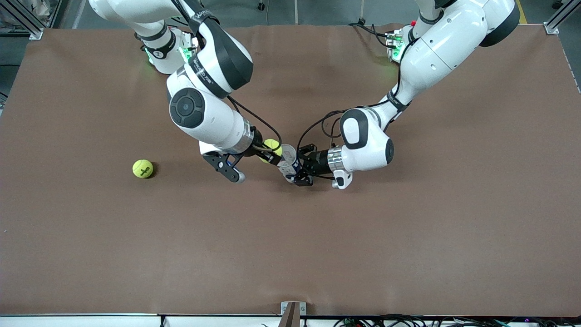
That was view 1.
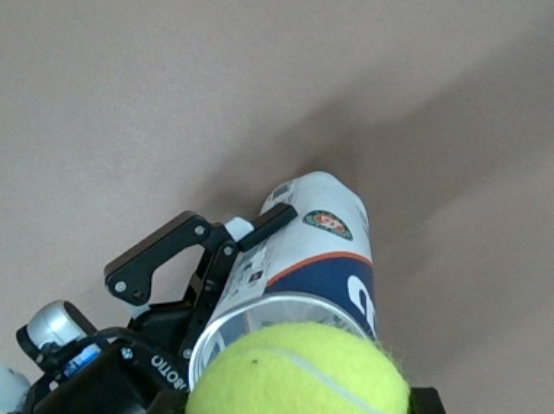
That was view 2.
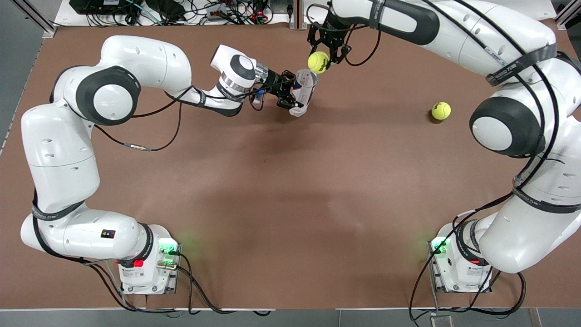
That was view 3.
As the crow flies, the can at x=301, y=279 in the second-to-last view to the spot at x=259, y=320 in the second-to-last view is 2.9 cm.
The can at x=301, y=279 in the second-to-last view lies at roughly 22.8 cm from the camera.
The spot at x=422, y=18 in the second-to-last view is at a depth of 35.1 cm.
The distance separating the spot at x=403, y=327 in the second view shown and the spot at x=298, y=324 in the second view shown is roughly 30.3 cm.
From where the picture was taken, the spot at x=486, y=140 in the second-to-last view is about 37.1 cm away.
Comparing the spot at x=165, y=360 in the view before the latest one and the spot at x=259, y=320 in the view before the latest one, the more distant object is the spot at x=165, y=360 in the view before the latest one.
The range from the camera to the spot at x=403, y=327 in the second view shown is 44.1 cm.
